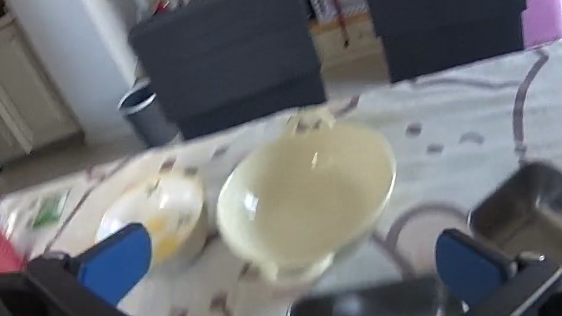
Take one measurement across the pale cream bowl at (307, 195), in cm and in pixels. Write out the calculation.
Physical size: about 19.4 cm
Edges: (235, 255), (380, 133)
Size in pixels = sqrt((380 - 235)^2 + (255 - 133)^2) = 189 px
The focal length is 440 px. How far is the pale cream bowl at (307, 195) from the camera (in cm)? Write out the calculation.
Depth = focal length * physical size / size in pixels = 440 * 19.4 / 189 = 45.2 cm
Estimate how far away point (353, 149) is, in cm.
47.6
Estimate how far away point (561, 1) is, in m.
1.767
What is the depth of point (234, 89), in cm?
102.6
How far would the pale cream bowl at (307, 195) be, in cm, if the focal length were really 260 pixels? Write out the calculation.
Depth = focal length * physical size / size in pixels = 260 * 19.4 / 189 = 26.7 cm
